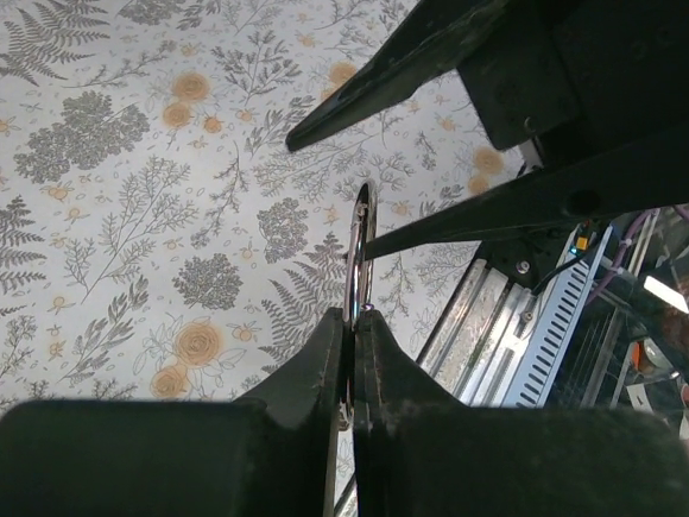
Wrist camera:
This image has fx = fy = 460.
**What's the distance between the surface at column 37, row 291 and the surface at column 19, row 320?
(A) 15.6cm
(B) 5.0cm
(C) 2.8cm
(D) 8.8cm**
C

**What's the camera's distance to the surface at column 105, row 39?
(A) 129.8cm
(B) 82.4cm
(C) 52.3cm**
C

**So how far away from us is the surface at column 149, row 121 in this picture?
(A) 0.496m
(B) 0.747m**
A

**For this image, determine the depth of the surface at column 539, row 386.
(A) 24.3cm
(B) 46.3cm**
B

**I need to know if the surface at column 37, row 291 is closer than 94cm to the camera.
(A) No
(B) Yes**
B

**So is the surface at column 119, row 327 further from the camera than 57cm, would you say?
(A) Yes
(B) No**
B

